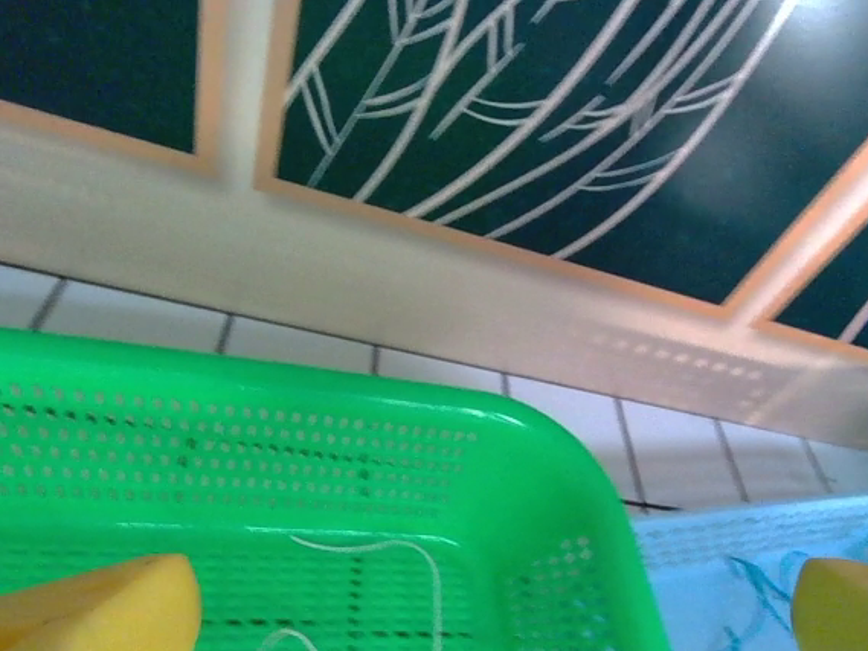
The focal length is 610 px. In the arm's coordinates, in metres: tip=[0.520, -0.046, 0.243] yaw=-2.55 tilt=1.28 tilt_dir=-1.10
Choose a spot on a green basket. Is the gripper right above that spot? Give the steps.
Green basket: at (305, 458)
Spot straight below the gripper: below the picture
Offset right in the picture: about -0.029 m
Offset up in the picture: about 0.135 m
Picture right, in the arm's axes = (cos(yaw), sin(yaw)) = (cos(-2.55), sin(-2.55)) = (-0.830, -0.558)
Picture up, in the arm's axes = (-sin(yaw), cos(yaw)) = (0.558, -0.830)
Move = offset right * picture right + offset up * picture up = -0.029 * (-0.830, -0.558) + 0.135 * (0.558, -0.830) = (0.099, -0.096) m
Goal = tip + move = (0.520, -0.046) + (0.099, -0.096) = (0.619, -0.142) m
Length of the move = sqrt(0.099^2 + (-0.096)^2) = 0.138 m
Lined up (within 0.02 m)? 0.138 >= 0.02, so no
